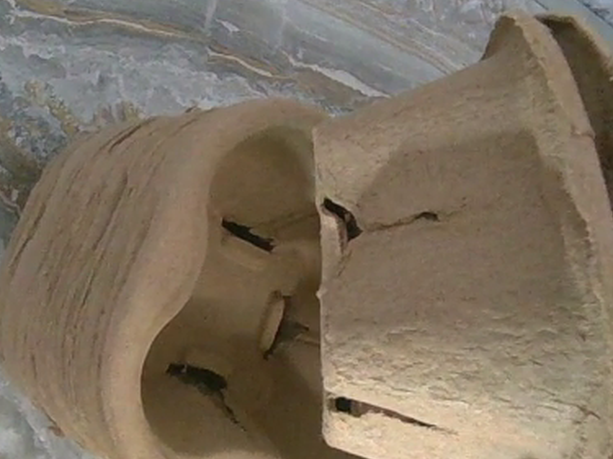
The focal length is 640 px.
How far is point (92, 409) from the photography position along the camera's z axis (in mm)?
140

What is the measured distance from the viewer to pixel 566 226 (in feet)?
0.337

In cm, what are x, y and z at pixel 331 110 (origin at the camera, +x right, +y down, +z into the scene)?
(1.2, -6.2, 34.3)

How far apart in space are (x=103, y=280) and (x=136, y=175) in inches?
1.13

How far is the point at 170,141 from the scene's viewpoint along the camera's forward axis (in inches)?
6.20

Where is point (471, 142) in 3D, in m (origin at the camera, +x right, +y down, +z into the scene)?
(0.030, -0.016, 0.119)

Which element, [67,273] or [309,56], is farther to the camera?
[309,56]

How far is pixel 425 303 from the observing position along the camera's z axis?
11.6 cm

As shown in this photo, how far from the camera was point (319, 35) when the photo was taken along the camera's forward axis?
0.337 m

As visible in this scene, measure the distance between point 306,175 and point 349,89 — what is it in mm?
193

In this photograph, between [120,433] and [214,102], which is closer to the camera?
[120,433]

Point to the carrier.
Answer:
(224, 343)

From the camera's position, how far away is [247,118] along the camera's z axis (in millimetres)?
157

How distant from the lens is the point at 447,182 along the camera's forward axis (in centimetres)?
12.1

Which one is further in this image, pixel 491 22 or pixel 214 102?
pixel 491 22

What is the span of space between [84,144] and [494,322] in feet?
0.515

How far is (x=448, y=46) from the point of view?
1.312ft

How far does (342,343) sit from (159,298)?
4.1cm
